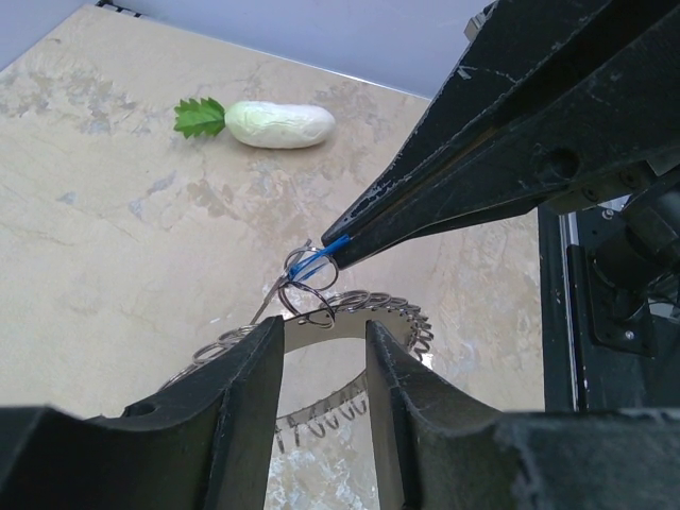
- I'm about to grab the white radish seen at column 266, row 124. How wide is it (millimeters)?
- roughly 50 mm
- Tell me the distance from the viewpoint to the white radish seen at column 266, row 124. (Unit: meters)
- It's roughly 0.475 m from the lens.
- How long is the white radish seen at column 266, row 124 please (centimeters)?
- close to 12.7 cm
